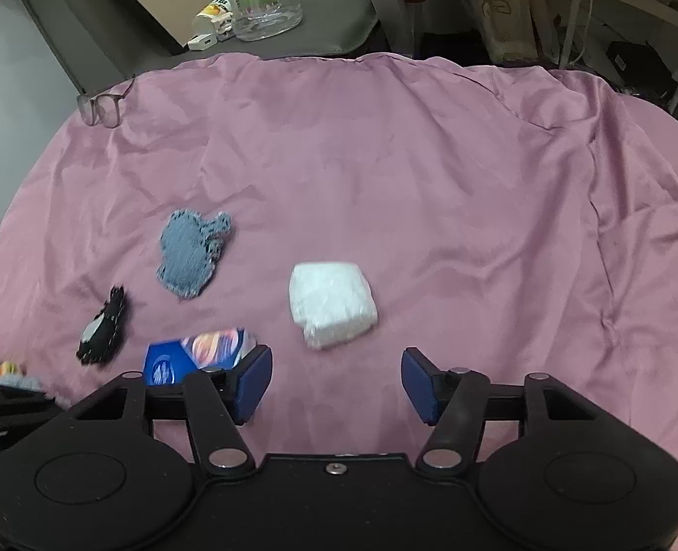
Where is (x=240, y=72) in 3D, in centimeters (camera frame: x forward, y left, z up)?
(35.7, 11.1, 22.9)

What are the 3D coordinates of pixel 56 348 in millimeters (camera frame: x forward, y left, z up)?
(256, 259, -69)

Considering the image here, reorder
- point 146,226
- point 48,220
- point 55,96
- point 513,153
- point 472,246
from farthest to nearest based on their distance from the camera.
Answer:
point 55,96
point 48,220
point 146,226
point 513,153
point 472,246

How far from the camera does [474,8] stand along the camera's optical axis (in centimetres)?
50.6

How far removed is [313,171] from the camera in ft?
0.907

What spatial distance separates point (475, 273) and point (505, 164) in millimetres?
97

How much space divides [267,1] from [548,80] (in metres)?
0.438

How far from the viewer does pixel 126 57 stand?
512mm

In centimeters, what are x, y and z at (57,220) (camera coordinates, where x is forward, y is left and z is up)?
(33.2, 33.1, 6.2)

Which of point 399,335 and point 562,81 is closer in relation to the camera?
point 399,335

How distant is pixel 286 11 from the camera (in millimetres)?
468

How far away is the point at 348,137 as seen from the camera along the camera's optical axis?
28.2cm

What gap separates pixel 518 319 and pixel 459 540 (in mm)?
177

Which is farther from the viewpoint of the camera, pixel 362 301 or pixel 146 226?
pixel 146 226

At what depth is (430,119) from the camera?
26.9 centimetres

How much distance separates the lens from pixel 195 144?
1.084ft

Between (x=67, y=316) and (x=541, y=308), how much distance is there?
1.240ft

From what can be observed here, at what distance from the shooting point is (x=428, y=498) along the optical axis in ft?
0.158

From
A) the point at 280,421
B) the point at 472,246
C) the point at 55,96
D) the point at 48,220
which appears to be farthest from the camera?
the point at 55,96

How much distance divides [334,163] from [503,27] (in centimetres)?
52.4

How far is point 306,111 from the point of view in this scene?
1.013 feet

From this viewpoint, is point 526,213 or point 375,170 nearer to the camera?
point 526,213

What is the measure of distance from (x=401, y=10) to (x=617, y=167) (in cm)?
41.1
